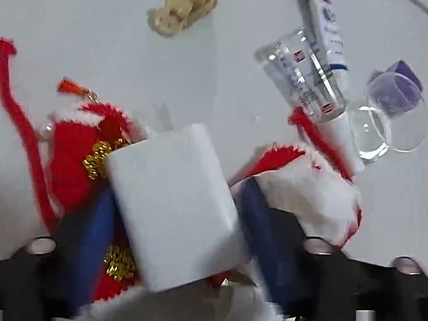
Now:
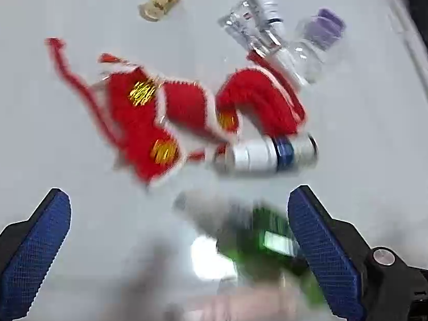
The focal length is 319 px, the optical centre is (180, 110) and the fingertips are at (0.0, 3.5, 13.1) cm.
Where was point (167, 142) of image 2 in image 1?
[126, 252]
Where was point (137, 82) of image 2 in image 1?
[100, 141]
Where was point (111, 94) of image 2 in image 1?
[57, 152]
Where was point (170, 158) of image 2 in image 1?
[128, 275]
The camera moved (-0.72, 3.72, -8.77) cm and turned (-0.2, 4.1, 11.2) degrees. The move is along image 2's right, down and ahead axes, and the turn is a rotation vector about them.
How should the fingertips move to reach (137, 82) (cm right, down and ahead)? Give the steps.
Same point in image 1: (100, 141)
Lens distortion: small
With the camera's turn undone = (100, 141) rotated by (0.2, -4.1, -11.2) degrees = (83, 158)
Disparity in y = 158 − 82 = 76 px
Pixels from centre = 158 − 110 = 48 px
Depth = (focal length × move down − pixels from centre × move ahead) / disparity = (319 × 3.72 − 48 × (-8.77)) / 76 = (1186.68 − (-420.96)) / 76 = 1607.64 / 76 = 21.2 cm
Right of the camera = (x − centre x) × depth / focal length = (137 − 180) × 21.2 / 319 = -2.9 cm
Down from the camera = (y − centre y) × depth / focal length = (82 − 110) × 21.2 / 319 = -1.9 cm
Offset = (right, down, depth) − fingertips = (-2.9, -1.9, 21.2) − (0.0, 3.5, 13.1) = (-2.9, -5.4, 8.1) cm
Is that point where the fingertips would close? no
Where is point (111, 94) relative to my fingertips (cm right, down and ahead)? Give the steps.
Same point in image 1: (57, 152)
Lens distortion: small
With the camera's turn undone = (57, 152) rotated by (0.2, -4.1, -11.2) degrees = (41, 178)
Disparity in y = 178 − 94 = 84 px
Pixels from centre = 178 − 110 = 68 px
Depth = (focal length × move down − pixels from centre × move ahead) / disparity = (319 × 3.72 − 68 × (-8.77)) / 84 = (1186.68 − (-596.36)) / 84 = 1783.04 / 84 = 21.2 cm
Right of the camera = (x − centre x) × depth / focal length = (111 − 180) × 21.2 / 319 = -4.6 cm
Down from the camera = (y − centre y) × depth / focal length = (94 − 110) × 21.2 / 319 = -1.1 cm
Offset = (right, down, depth) − fingertips = (-4.6, -1.1, 21.2) − (0.0, 3.5, 13.1) = (-4.6, -4.6, 8.1) cm
Is that point where the fingertips would close? no
